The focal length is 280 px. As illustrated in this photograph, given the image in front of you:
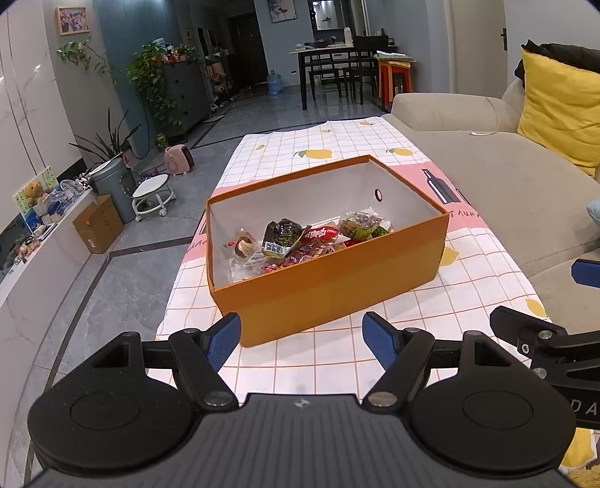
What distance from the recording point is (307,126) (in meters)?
2.458

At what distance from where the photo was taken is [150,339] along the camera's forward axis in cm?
84.3

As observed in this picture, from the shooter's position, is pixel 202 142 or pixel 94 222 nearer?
pixel 94 222

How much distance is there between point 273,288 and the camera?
0.286m

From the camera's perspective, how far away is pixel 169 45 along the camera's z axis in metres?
2.485

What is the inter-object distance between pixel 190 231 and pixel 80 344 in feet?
2.539

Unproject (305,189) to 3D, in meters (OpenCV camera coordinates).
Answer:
(0.006, -0.104, 0.464)

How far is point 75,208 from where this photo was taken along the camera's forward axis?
1.229 metres

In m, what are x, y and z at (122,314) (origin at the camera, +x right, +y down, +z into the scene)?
(-0.728, 0.255, 0.947)

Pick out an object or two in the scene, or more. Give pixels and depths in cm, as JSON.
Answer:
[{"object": "snack wrappers", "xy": [304, 242], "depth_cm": 41.7}]

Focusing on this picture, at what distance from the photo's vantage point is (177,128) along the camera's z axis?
2640 millimetres

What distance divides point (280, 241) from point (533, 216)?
1.750 feet

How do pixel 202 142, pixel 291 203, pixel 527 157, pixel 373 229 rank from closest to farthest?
pixel 373 229 < pixel 291 203 < pixel 527 157 < pixel 202 142

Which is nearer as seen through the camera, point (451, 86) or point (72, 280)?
point (72, 280)

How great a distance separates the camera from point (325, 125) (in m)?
1.011

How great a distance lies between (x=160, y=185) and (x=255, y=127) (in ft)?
5.235

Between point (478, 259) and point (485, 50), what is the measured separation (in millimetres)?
2755

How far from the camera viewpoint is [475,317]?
12.40 inches
